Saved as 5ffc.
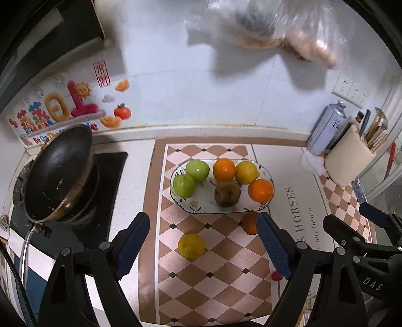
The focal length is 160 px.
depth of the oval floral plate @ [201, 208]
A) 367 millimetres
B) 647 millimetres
A) 367 millimetres
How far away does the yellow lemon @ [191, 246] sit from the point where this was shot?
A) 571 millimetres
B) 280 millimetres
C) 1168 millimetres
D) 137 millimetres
B) 280 millimetres
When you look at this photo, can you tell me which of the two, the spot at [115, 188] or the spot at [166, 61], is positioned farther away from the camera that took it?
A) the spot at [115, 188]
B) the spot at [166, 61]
A) the spot at [115, 188]
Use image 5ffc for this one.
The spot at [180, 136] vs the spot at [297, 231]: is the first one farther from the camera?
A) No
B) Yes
B) Yes
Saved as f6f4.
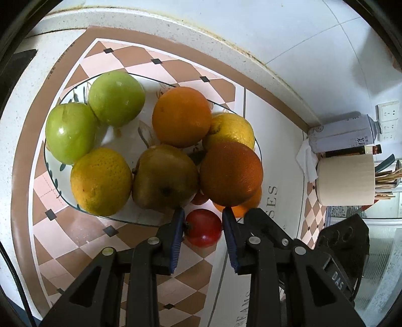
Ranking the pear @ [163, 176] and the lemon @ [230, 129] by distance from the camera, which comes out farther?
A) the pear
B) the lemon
B) the lemon
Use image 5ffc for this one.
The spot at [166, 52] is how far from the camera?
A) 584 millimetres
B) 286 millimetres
B) 286 millimetres
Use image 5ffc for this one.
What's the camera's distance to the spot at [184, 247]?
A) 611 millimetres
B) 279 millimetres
B) 279 millimetres
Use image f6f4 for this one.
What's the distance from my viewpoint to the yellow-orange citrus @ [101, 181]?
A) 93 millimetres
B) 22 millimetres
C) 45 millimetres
A) 93 millimetres
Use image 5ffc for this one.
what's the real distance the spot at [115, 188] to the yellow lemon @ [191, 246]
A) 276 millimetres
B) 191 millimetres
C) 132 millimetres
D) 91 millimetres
A) 276 millimetres
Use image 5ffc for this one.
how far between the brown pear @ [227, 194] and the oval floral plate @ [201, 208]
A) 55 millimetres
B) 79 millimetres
B) 79 millimetres
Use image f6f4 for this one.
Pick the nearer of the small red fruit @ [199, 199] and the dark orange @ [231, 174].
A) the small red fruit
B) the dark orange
B) the dark orange
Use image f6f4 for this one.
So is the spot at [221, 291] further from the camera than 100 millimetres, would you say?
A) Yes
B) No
A) Yes
